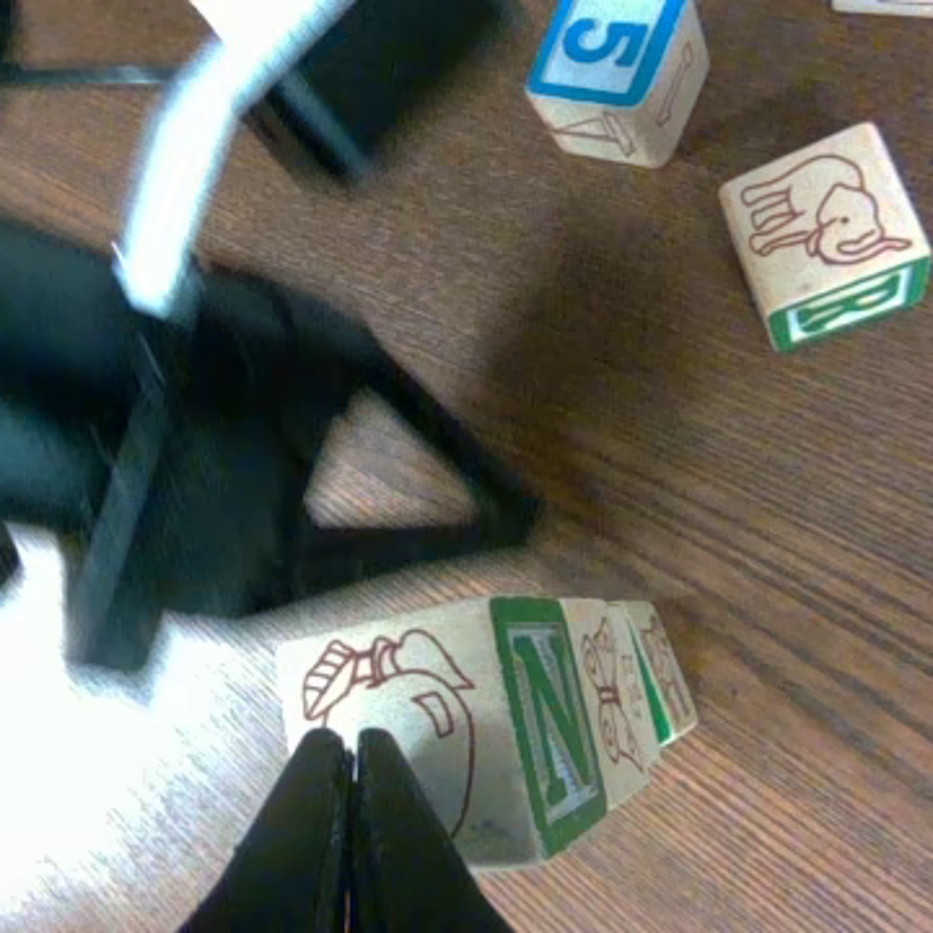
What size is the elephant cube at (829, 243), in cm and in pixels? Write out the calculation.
True span: about 3.9 cm
Opposite edges: (793, 156), (863, 323)
Span in the image = sqrt((863 - 793)^2 + (323 - 156)^2) = 181 px
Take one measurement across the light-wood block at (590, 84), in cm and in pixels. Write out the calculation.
True span: about 4.4 cm
Opposite edges: (529, 84), (703, 84)
Span in the image = 703 - 529 = 174 px
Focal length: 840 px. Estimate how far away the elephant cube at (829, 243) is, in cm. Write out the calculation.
Distance = focal length * true span / span in the image = 840 * 3.9 / 181 = 18.1 cm
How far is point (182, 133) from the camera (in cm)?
12.7
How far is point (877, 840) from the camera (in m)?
0.172
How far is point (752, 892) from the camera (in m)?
0.181
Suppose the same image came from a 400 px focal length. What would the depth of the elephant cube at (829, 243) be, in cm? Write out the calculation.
Distance = focal length * true span / span in the image = 400 * 3.9 / 181 = 8.6 cm
